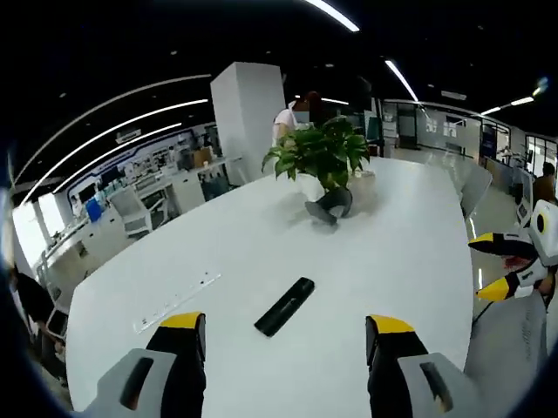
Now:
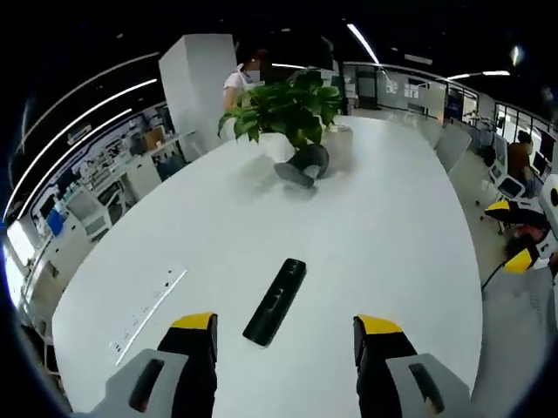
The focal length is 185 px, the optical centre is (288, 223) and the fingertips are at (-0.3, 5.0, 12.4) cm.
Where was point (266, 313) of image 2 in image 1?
[277, 312]
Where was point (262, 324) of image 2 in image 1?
[273, 319]
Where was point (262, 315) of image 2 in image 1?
[273, 313]
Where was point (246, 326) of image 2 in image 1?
[258, 319]
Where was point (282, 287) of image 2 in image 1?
[293, 297]
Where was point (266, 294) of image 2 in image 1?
[279, 300]
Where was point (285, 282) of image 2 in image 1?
[296, 294]
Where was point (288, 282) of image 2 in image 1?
[298, 294]
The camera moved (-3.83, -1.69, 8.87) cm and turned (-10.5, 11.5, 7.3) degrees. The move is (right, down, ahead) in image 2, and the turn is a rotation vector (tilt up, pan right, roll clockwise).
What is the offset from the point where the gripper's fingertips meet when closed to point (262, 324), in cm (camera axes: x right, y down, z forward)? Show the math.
Match in image 1: (273, 319)
Lens distortion: significant, but it mostly cancels in the depth
Corrected for the turn = (273, 319) rotated by (10.5, -11.5, -7.3) degrees = (247, 285)
Parallax in y = 285 - 324 = -39 px
Pixels from centre = 285 - 223 = 62 px
Depth = (focal length * move down - pixels from centre * move ahead) / parallax = (185 * (-1.69) - 62 * 8.87) / (-39) = (-312.65 - 549.94) / (-39) = -862.59 / (-39) = 22.1 cm
Right of the camera ≈ -3.4 cm
Down from the camera ≈ 13.6 cm
From the fingertips = (right, down, depth) - fingertips = (-3.4, 13.6, 22.1) - (-0.3, 5.0, 12.4) = (-3.1, 8.6, 9.7) cm
Between the fingers? no
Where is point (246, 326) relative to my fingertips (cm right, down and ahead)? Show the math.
Match in image 1: (258, 319)
Lens distortion: significant, but it mostly cancels in the depth
Corrected for the turn = (258, 319) rotated by (10.5, -11.5, -7.3) degrees = (232, 288)
Parallax in y = 288 - 326 = -38 px
Pixels from centre = 288 - 223 = 65 px
Depth = (focal length * move down - pixels from centre * move ahead) / parallax = (185 * (-1.69) - 65 * 8.87) / (-38) = (-312.65 - 576.55) / (-38) = -889.2 / (-38) = 23.4 cm
Right of the camera ≈ -6.1 cm
Down from the camera ≈ 14.9 cm
From the fingertips = (right, down, depth) - fingertips = (-6.1, 14.9, 23.4) - (-0.3, 5.0, 12.4) = (-5.8, 9.9, 11.0) cm
Between the fingers? no
